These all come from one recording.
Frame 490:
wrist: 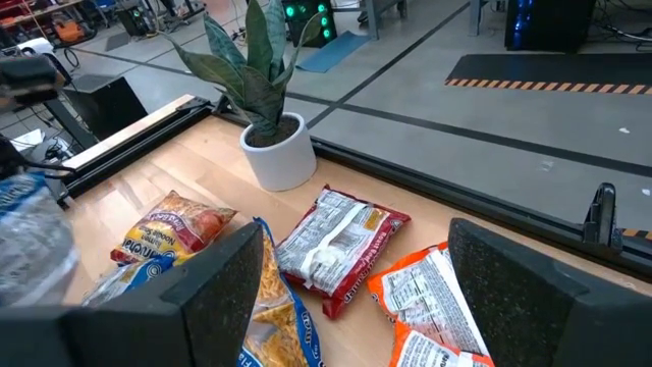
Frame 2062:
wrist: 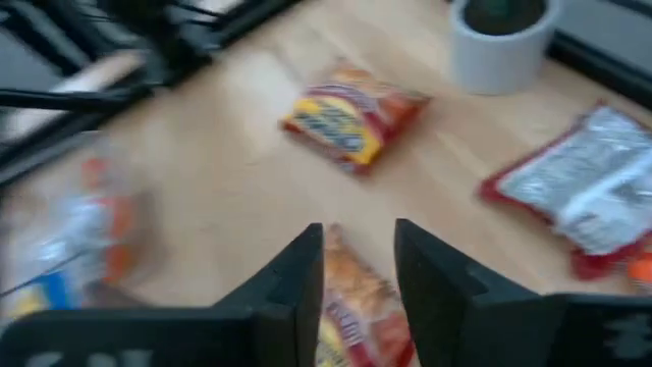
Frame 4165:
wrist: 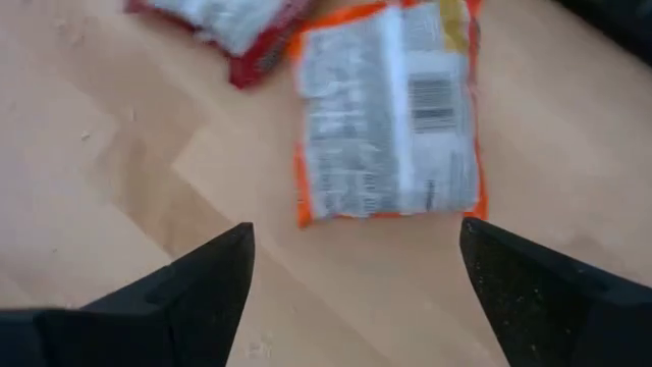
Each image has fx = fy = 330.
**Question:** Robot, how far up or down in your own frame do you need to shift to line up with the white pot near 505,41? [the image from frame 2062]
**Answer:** up: 7.1 cm

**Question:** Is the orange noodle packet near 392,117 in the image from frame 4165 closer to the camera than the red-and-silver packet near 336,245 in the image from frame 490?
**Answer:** yes

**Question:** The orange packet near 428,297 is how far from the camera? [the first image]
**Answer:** 25.9 cm

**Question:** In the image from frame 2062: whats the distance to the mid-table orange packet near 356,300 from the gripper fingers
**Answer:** 17.7 cm

